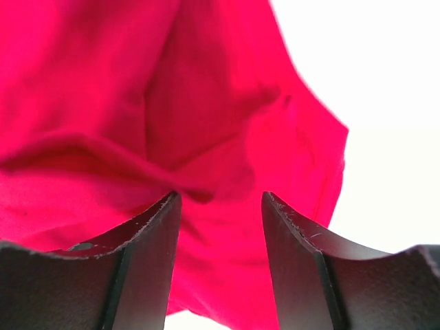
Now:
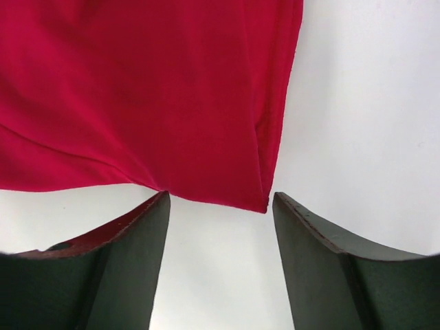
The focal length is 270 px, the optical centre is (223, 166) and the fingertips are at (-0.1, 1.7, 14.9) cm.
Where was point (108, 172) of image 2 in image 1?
[175, 306]
